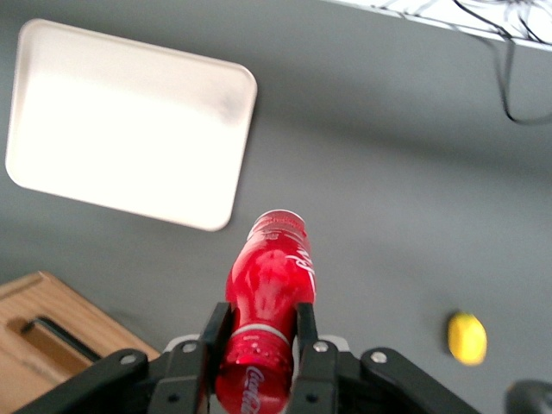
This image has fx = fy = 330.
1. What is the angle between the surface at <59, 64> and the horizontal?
0°
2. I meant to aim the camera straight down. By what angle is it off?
6°
